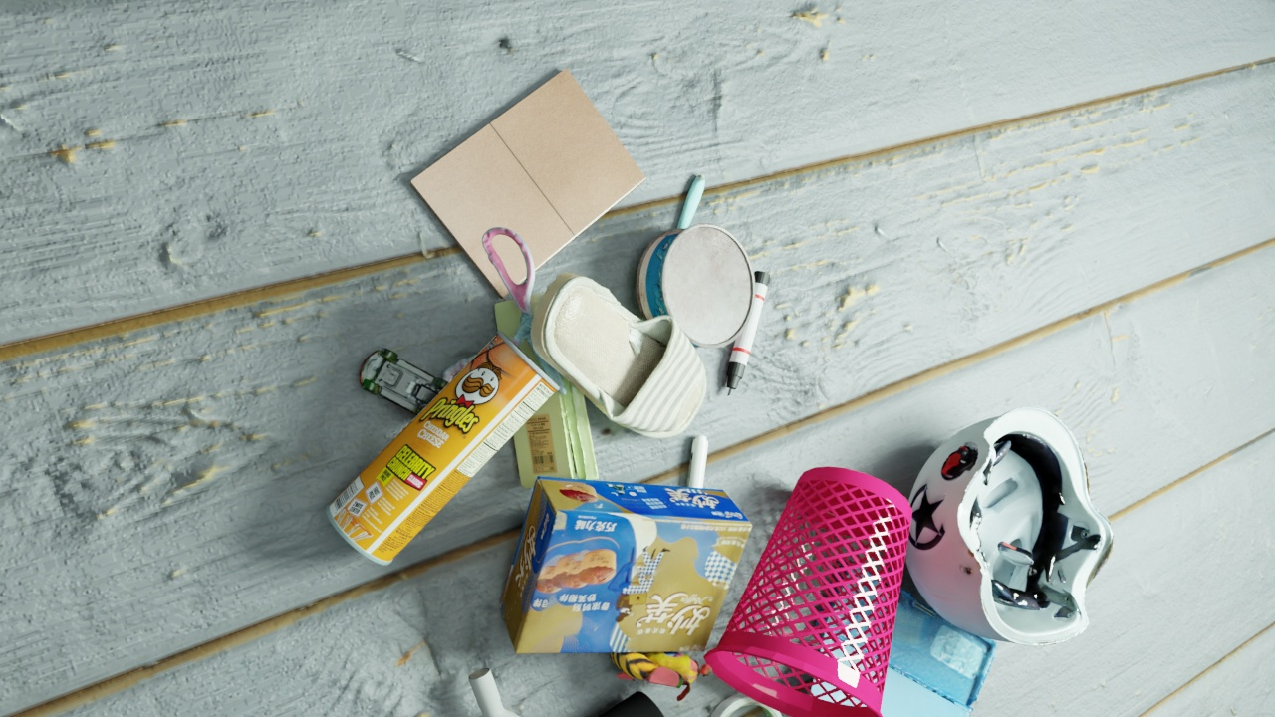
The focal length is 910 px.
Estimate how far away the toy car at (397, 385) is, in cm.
84.3
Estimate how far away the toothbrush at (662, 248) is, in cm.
98.7
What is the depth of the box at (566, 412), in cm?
88.9
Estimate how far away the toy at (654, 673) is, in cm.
91.4
